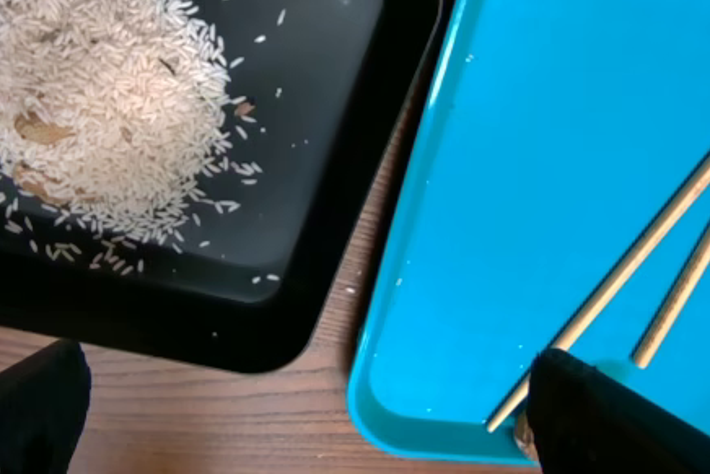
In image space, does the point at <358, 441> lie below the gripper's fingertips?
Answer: Yes.
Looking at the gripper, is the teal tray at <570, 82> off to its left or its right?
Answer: Right.
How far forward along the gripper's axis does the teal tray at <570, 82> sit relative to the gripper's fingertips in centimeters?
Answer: 16 cm.
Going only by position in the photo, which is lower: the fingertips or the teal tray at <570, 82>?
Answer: The fingertips.
